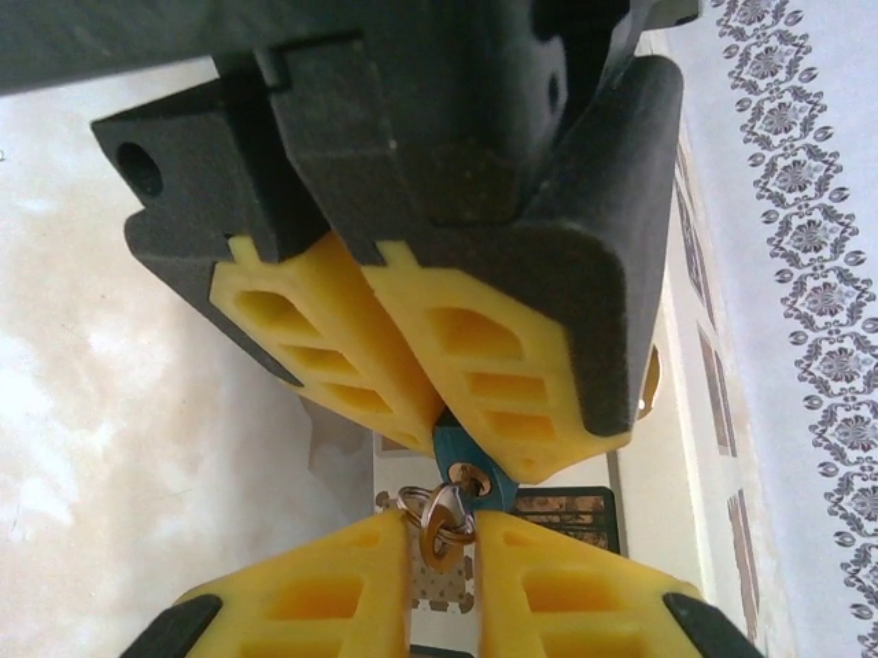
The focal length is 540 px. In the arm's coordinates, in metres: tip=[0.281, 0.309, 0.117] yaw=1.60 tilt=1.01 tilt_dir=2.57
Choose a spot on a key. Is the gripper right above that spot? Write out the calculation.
Key: pixel (446, 528)
Spot straight below the gripper: (442, 538)
Offset right in the image: about 0.001 m
Offset up in the image: about 0.001 m
Image right, in the arm's axes = (cos(yaw), sin(yaw)) = (cos(1.60), sin(1.60)) = (-0.029, 1.000)
Image up, in the arm's axes = (-sin(yaw), cos(yaw)) = (-1.000, -0.029)
Move = offset right * image right + offset up * image up = 0.001 * (-0.029, 1.000) + 0.001 * (-1.000, -0.029) = (-0.001, 0.001) m
New position = tip + move = (0.281, 0.309) + (-0.001, 0.001) = (0.280, 0.310) m
Distance to move = sqrt((-0.001)^2 + 0.001^2) = 0.001 m
Lined up (within 0.02 m)? 0.001 < 0.02, so yes
